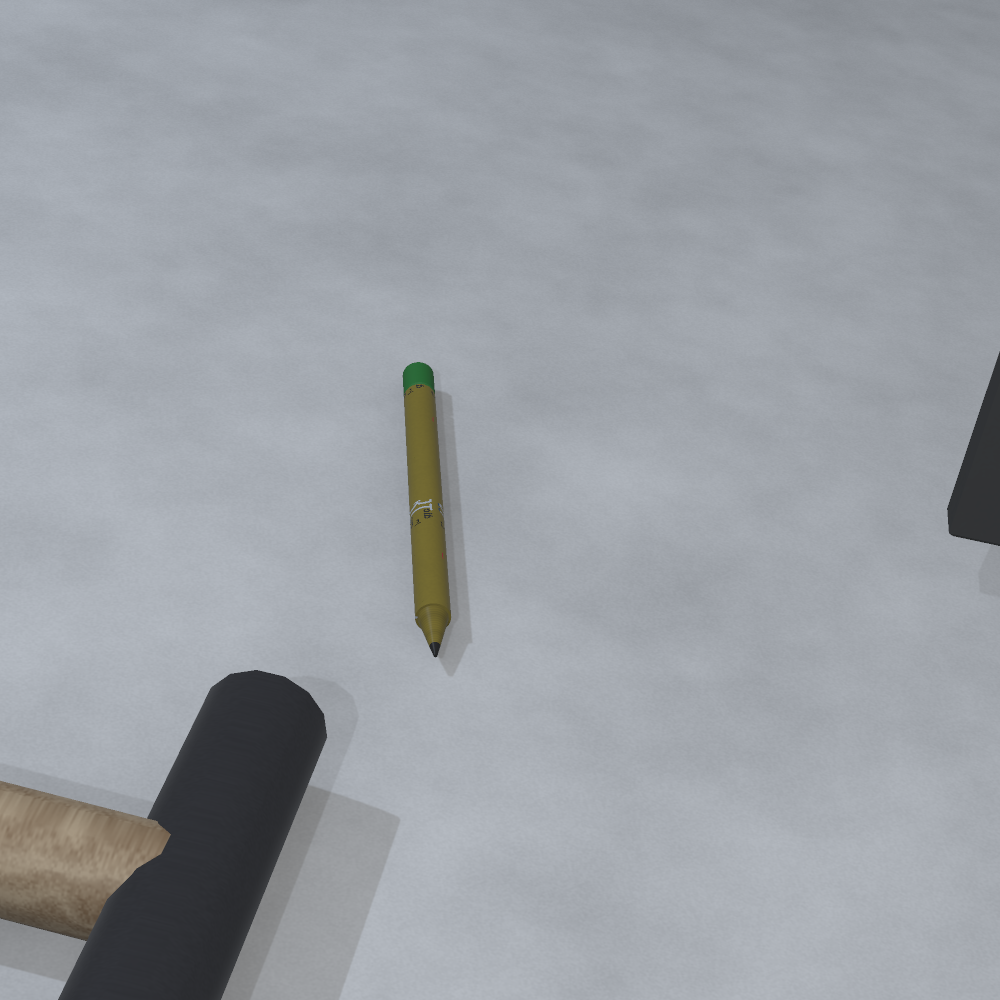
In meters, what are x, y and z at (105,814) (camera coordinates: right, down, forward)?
(-0.074, 0.059, 0.426)

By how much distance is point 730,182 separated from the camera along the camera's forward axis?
76.7cm

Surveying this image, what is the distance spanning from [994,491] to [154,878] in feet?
0.54

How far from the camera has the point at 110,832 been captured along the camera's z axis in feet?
1.38

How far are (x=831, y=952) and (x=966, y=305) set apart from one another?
310 mm

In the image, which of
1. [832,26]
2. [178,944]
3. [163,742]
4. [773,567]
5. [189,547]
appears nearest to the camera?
[178,944]

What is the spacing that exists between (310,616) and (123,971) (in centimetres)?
14.8

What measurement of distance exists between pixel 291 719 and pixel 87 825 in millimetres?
53

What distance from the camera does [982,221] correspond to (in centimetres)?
77.5

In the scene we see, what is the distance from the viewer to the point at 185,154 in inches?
28.19

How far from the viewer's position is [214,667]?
50.7 centimetres

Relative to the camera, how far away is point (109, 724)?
48.5cm

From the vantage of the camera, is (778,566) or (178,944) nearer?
(178,944)

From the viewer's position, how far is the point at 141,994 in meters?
0.39

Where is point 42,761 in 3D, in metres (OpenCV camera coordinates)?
(-0.095, 0.054, 0.472)

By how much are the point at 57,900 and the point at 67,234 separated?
29.0 cm

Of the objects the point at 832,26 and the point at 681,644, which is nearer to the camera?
the point at 681,644

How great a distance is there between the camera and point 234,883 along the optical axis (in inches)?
16.51

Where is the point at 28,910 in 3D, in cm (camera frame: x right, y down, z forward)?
(-8.7, 7.6, 42.0)

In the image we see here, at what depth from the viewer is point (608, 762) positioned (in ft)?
1.65

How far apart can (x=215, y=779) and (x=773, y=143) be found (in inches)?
17.07

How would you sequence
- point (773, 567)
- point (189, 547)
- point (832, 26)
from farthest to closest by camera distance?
point (832, 26)
point (773, 567)
point (189, 547)
